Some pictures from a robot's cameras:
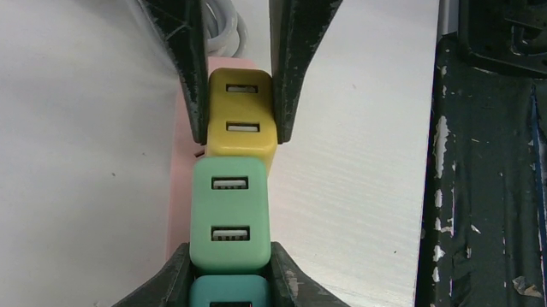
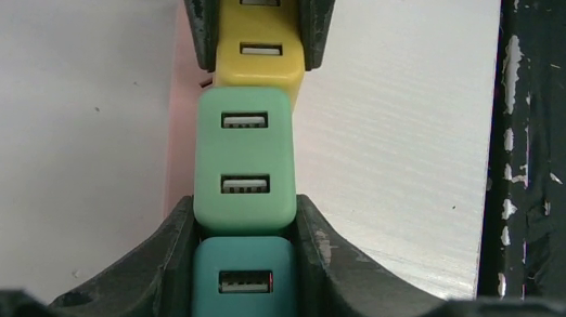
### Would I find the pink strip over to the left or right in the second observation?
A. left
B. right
A

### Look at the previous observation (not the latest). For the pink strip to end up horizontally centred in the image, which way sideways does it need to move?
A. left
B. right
B

